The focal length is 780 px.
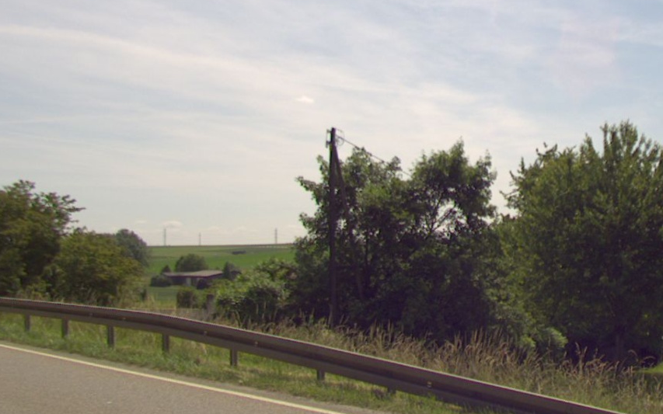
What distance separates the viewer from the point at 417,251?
1284 inches

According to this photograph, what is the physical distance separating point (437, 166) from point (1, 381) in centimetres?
2584

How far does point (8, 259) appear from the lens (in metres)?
25.3

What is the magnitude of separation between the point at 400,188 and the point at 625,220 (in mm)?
12628

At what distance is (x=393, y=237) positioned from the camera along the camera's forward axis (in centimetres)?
3240

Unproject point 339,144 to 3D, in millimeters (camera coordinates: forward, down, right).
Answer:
(34348, -2610, 429)

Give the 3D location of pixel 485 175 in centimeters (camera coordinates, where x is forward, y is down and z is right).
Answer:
(3527, -141, 713)

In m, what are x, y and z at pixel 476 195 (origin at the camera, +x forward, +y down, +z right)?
(34.69, -0.54, 6.56)

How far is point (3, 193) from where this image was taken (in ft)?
93.3

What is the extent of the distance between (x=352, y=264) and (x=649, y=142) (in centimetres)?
1654

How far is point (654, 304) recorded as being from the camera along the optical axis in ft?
73.5

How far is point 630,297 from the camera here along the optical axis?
2297 cm

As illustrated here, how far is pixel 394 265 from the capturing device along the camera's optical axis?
3302 centimetres

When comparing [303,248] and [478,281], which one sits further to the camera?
[303,248]

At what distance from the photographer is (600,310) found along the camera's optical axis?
2712cm

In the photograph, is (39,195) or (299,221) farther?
(299,221)

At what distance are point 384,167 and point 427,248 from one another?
5497 mm

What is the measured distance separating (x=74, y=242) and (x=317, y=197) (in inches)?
491

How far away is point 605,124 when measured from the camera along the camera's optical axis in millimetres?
25220

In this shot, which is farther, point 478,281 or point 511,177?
point 511,177

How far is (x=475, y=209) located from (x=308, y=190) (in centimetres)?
796

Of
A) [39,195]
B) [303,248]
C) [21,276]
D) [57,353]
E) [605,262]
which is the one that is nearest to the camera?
[57,353]

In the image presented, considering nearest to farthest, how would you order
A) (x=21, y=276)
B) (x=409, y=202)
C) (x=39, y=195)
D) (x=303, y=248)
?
1. (x=21, y=276)
2. (x=39, y=195)
3. (x=409, y=202)
4. (x=303, y=248)
